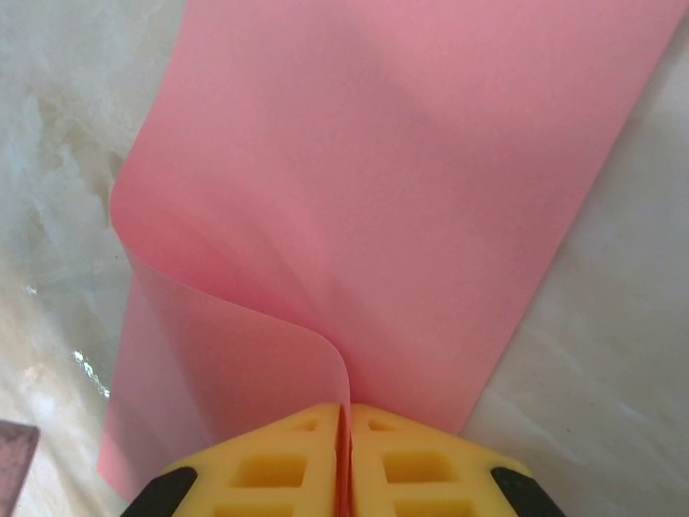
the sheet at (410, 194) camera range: 8 centimetres
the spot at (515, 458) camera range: 8 centimetres
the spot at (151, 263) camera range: 11 centimetres
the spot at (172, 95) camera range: 10 centimetres
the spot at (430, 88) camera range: 7 centimetres
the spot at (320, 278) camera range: 9 centimetres
